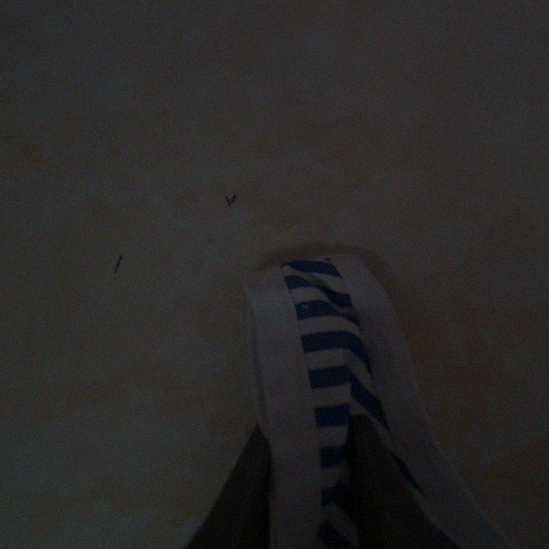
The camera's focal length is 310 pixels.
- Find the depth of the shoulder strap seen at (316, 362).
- 3.4 in.
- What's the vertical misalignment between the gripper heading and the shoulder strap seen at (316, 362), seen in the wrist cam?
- 1.1 in up.
